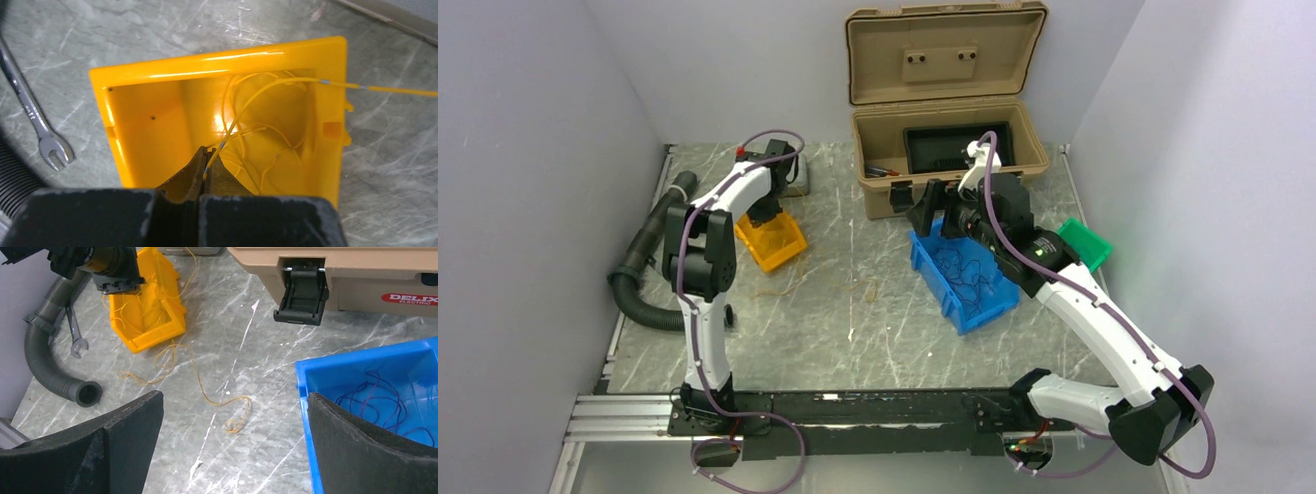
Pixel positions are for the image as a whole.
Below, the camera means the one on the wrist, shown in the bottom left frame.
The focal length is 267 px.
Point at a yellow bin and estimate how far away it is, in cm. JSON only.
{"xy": [145, 315], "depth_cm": 56.6}
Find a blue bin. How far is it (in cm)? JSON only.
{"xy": [372, 356], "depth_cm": 28.7}
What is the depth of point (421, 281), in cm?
27.7
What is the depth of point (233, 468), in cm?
42.0
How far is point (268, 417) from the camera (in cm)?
42.2
